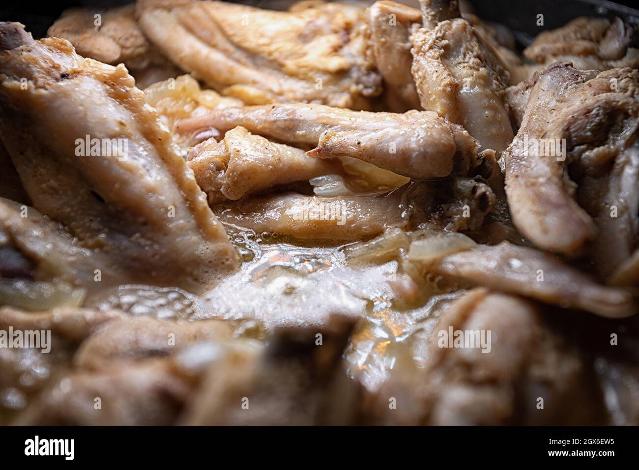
Tell me the distance from the viewpoint to the sliced onion at column 439, row 247. Measure in centimetres.
=> 24.3 cm.
